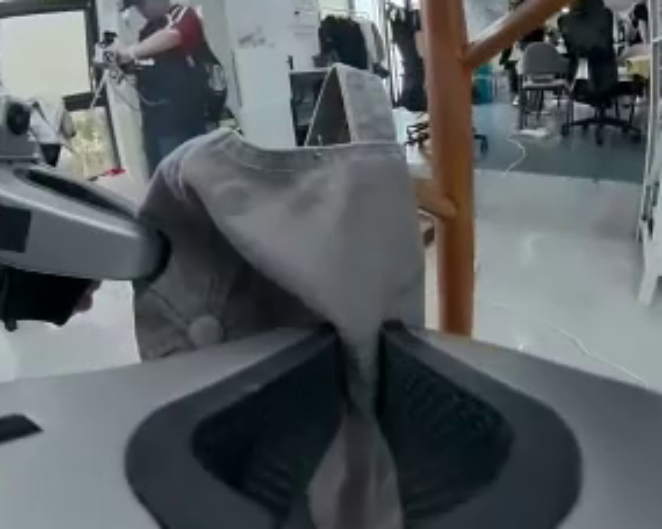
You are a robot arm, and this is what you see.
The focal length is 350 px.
* **the surface at <577, 360> → the surface at <523, 330> length:** 0.23 m
* **the surface at <347, 26> distance from viewpoint:** 3.58 m
* **camera-to-surface at <558, 321> distance:** 1.22 m
* **the surface at <84, 82> depth:** 2.52 m
